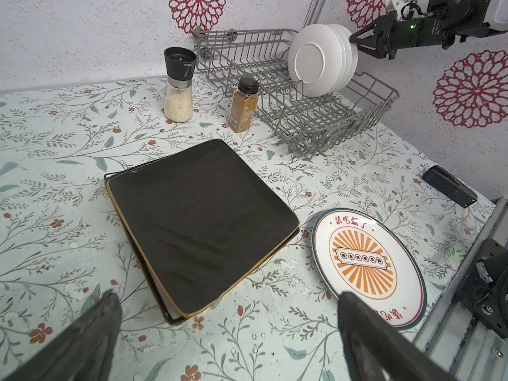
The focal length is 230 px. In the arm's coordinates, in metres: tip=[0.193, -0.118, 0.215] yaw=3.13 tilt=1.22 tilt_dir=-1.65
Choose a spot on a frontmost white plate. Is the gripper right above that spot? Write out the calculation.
Frontmost white plate: at (366, 263)
Going straight down, the gripper lands at: (193, 366)
Gap right in the image ≈ 0.264 m
Gap up in the image ≈ 0.122 m
Image right, in the arm's axes = (cos(yaw), sin(yaw)) = (cos(3.13), sin(3.13)) = (-1.000, 0.012)
Image up, in the arm's axes = (-sin(yaw), cos(yaw)) = (-0.012, -1.000)
Move = gap right × image right + gap up × image up = 0.264 × (-1.000, 0.012) + 0.122 × (-0.012, -1.000) = (-0.265, -0.119) m
Goal = tip + move = (0.193, -0.118) + (-0.265, -0.119) = (-0.072, -0.237) m
Length of the move = √((-0.265)² + (-0.119)²) = 0.290 m
Lined up (within 0.02 m)? 0.290 ≥ 0.02, so no
